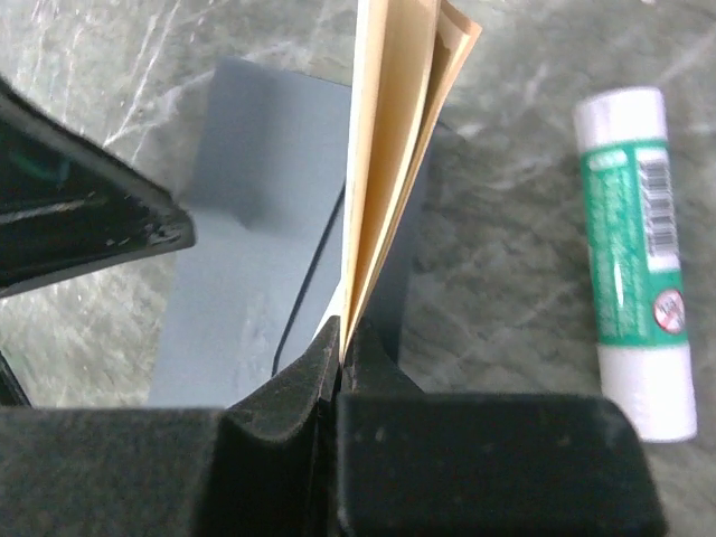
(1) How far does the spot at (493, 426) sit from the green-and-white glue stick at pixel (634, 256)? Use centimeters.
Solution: 9.5
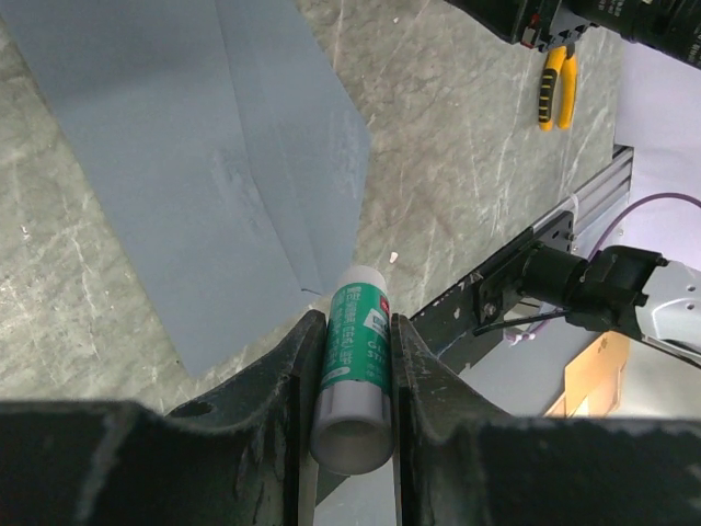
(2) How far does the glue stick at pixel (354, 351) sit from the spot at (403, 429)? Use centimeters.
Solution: 3.9
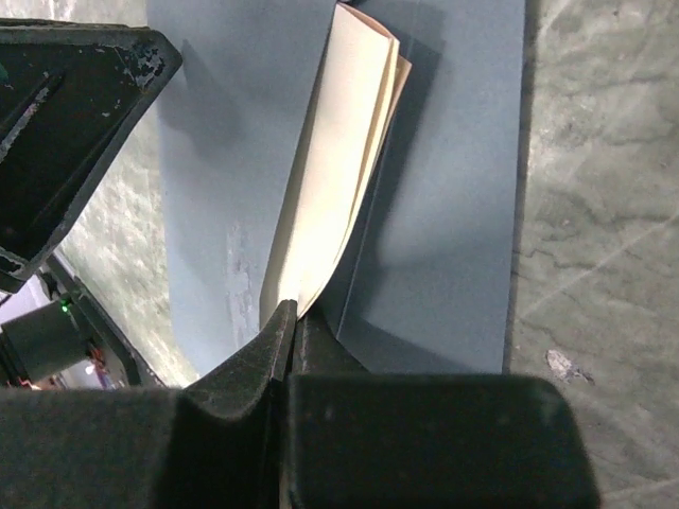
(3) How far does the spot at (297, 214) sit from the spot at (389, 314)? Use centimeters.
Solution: 4.0
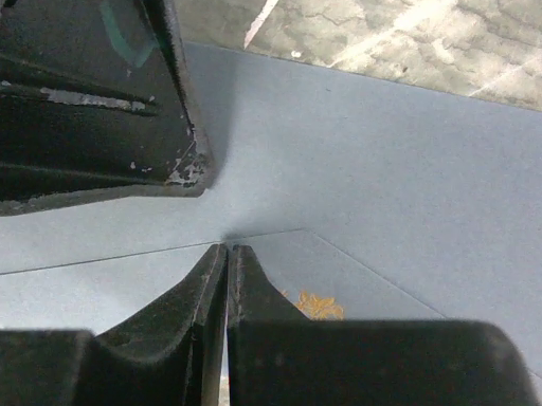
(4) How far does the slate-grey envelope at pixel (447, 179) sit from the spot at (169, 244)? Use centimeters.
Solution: 9.2
